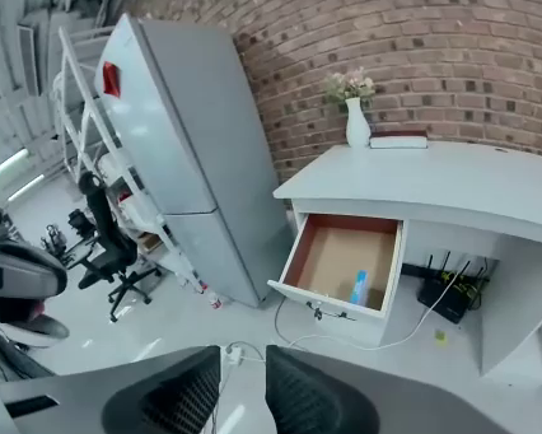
- distance from camera to the spot at pixel (253, 112)? Use millimeters.
= 1032
- depth from camera for the spot at pixel (177, 418)
Use millimeters.
= 50
- What's the range from the camera to the spot at pixel (210, 79)? Use millimeters.
= 779
- Give the depth of the spot at pixel (182, 222) relative to the camera. Use millimeters.
= 998
- Along the viewing direction, how far away is the spot at pixel (392, 351)? Use millimeters.
= 704
- The spot at pixel (304, 162) — depth? Use millimeters.
= 1167
